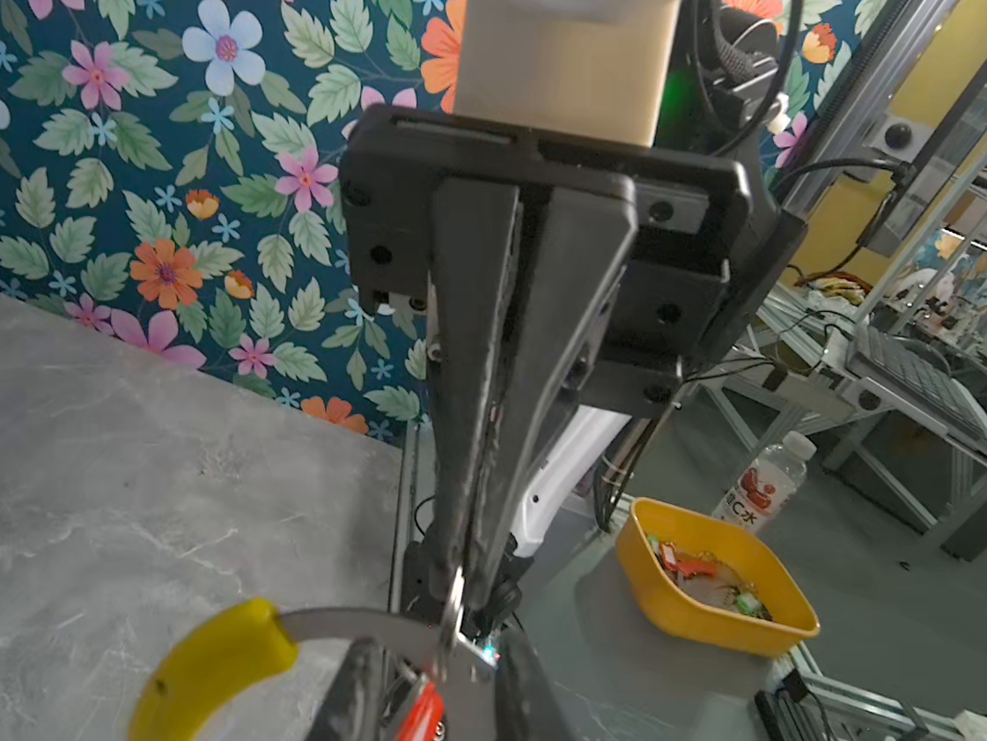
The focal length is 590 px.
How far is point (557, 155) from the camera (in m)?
0.153
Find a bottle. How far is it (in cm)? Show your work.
Position in the image: (773, 477)
Endpoints: (734, 525), (805, 437)
Size in pixels = √((805 - 734)² + (525 - 437)²) = 113 px
True size ≈ 15.7 cm
Distance from the camera = focal length · true size / size in pixels = 590 · 15.7 / 113 = 82.0 cm
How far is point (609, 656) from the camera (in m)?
0.633
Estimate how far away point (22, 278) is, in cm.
75.1
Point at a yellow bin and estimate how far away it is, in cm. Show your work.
Position in the image: (673, 526)
Endpoints: (617, 553), (815, 613)
Size in pixels = √((815 - 617)² + (613 - 553)²) = 207 px
True size ≈ 26.0 cm
Distance from the camera = focal length · true size / size in pixels = 590 · 26.0 / 207 = 74.1 cm
